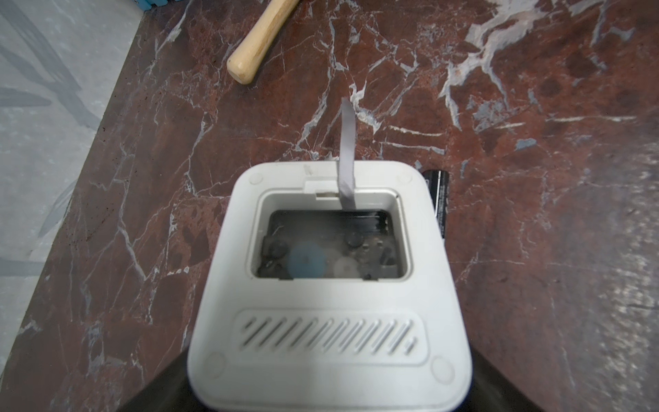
> Which lies at the greater depth: the spot at [77, 206] or the spot at [282, 127]?
spot at [77, 206]
> Need depth of the spot at [166, 351] from the camera. Measure in cm. Number only.
18.6
> Which is the closer of the two, the spot at [110, 227] or the spot at [296, 305]?
spot at [296, 305]
> Tell me the distance from the viewpoint to the spot at [289, 169]. Measure in cm. Number only.
10.5
> what is distance between the spot at [166, 351] and the spot at [77, 206]
Measure in cm. Number only.
24.9
